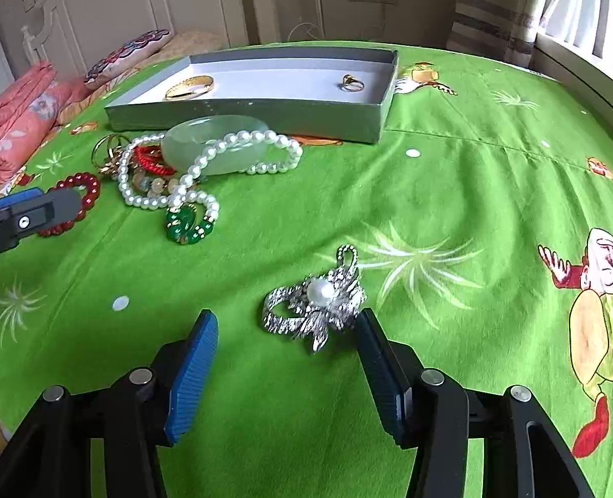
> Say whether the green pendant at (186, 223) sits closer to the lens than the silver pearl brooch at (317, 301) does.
No.
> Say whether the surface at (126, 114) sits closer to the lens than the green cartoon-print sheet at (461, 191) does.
No.
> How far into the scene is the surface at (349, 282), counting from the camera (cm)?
Approx. 13.7 cm.
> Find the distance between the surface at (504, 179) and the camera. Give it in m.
Approx. 0.180 m.
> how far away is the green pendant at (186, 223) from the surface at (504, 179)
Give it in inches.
Approx. 8.3 in.
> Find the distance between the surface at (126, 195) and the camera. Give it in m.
Approx. 0.191 m.
